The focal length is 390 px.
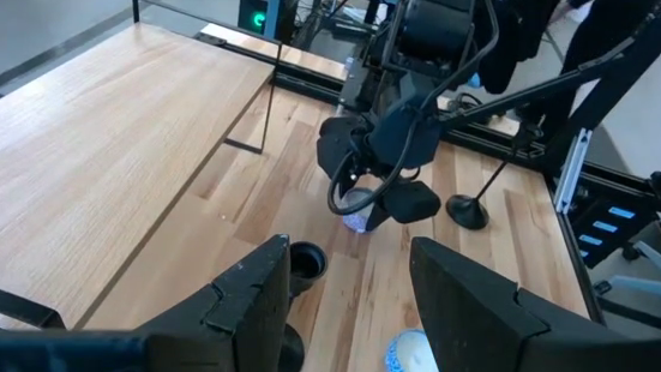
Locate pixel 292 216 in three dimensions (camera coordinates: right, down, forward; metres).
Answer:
(-0.053, 0.042, 0.533)

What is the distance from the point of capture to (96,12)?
99.35 inches

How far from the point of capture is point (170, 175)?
335 mm

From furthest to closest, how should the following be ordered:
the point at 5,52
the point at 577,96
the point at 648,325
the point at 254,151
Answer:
1. the point at 5,52
2. the point at 648,325
3. the point at 577,96
4. the point at 254,151

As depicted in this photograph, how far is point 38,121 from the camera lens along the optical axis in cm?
34.0

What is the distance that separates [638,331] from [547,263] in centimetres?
160.3

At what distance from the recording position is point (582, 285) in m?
0.578

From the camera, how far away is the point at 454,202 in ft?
2.051

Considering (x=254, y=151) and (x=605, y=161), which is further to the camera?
(x=605, y=161)

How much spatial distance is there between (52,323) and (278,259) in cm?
18.7

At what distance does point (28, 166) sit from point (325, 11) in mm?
2744

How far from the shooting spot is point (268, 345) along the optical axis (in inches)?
3.09

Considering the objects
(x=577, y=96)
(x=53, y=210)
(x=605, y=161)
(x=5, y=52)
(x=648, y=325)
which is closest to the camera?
(x=53, y=210)

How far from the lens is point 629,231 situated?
0.809 meters

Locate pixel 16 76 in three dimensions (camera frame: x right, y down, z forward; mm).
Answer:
(-1582, -553, 1888)

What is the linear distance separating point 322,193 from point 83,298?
374mm

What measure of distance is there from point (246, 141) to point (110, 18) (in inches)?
99.83

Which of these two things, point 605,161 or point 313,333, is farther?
point 605,161

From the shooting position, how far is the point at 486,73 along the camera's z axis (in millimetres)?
1958

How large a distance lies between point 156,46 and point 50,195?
0.266 metres

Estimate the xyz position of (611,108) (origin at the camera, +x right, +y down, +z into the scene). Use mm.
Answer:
(478, -132, 677)

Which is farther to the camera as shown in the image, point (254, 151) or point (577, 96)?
point (577, 96)

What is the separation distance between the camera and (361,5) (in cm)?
294.1
